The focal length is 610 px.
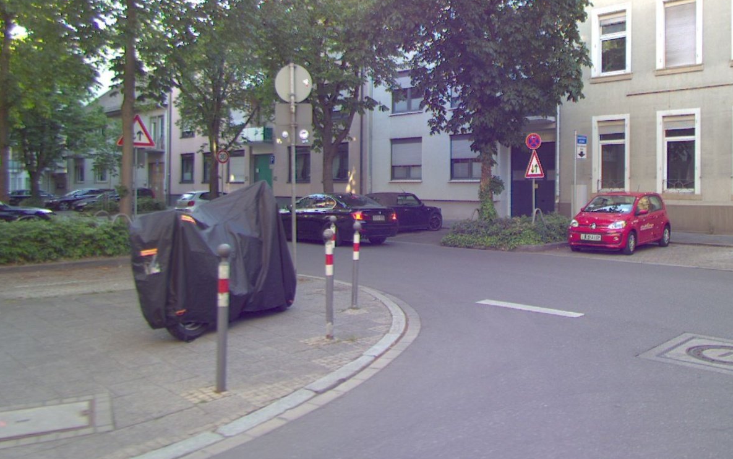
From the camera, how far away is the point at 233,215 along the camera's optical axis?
7.08 meters

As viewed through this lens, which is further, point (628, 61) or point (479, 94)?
point (628, 61)

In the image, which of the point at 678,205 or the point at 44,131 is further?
the point at 44,131

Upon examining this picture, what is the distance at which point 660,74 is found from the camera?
1860cm

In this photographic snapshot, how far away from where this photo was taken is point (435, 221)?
22538 mm

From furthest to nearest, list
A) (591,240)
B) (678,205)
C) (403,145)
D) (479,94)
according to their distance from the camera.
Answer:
(403,145), (678,205), (479,94), (591,240)

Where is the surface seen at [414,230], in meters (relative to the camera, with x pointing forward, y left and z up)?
(20.60, -1.63, -0.01)

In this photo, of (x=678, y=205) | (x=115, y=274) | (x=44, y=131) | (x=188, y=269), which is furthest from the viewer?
(x=44, y=131)

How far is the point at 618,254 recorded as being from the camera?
44.1 ft

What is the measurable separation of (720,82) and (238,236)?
16452 mm

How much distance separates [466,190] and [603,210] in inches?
426

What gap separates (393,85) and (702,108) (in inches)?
568

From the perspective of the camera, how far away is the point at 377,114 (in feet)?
94.9

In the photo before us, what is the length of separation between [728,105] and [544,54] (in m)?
6.68

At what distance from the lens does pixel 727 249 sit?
542 inches

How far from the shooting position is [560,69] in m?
15.1

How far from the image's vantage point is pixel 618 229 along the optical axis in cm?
1391

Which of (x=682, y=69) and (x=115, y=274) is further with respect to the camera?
(x=682, y=69)

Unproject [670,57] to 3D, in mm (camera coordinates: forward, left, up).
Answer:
(18511, -9938, 5391)

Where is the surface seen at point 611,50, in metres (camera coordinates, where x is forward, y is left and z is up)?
(23.41, -9.99, 7.02)

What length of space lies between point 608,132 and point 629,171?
4787 millimetres

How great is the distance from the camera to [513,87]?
15699 mm

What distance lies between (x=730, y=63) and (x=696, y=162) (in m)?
3.07
